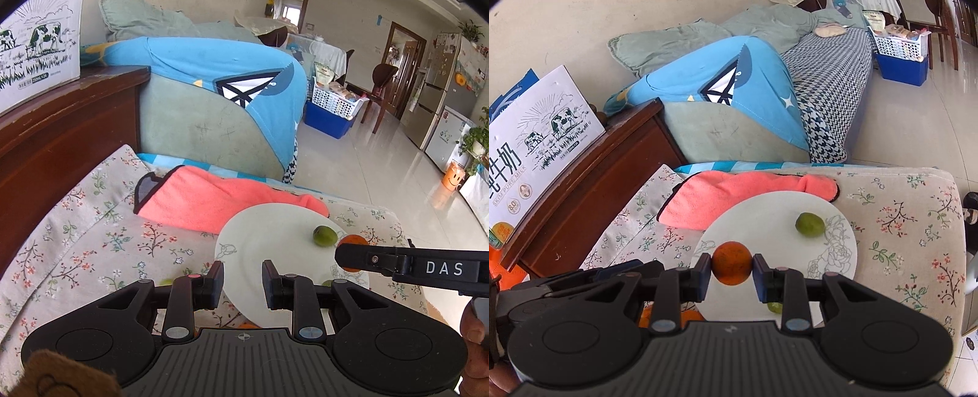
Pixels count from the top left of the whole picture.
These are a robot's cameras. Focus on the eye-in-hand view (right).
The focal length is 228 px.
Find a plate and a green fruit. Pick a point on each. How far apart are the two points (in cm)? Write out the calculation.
Plate: at (764, 220), depth ≈ 30.8 cm
Green fruit: at (810, 225), depth ≈ 24.9 cm
Gap in the image plane ≈ 4.5 cm
Depth gap = 30.8 - 24.9 = 5.9 cm
Straight-line distance = √(gap in the image plane² + depth gap²) = √(4.5² + 5.9²) = 7.4 cm
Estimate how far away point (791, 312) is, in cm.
6.4
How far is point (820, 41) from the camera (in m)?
0.984
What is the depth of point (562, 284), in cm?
15.6
